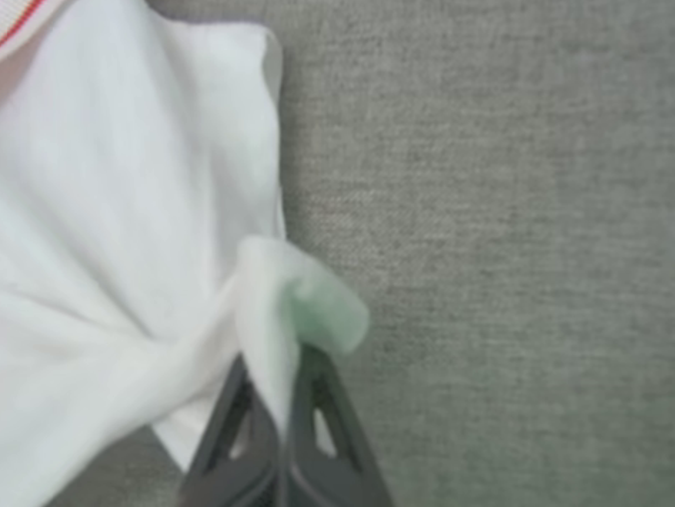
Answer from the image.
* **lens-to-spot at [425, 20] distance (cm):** 14.7
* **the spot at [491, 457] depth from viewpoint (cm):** 12.4
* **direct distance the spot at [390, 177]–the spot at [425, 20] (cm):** 3.3
